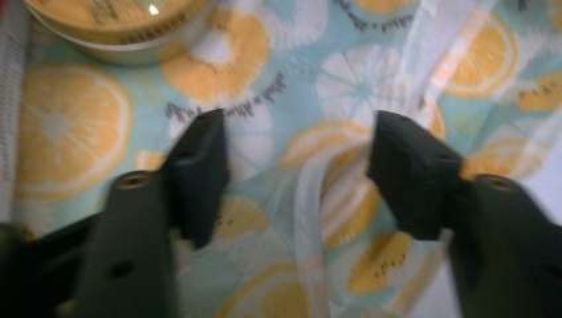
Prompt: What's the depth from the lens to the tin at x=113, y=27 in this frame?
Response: 9.2 cm

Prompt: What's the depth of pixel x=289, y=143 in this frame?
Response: 11.2 cm

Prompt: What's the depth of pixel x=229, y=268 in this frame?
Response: 9.8 cm

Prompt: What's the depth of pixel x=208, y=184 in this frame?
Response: 7.8 cm

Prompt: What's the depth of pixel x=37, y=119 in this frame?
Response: 10.4 cm

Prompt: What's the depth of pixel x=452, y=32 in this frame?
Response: 13.6 cm

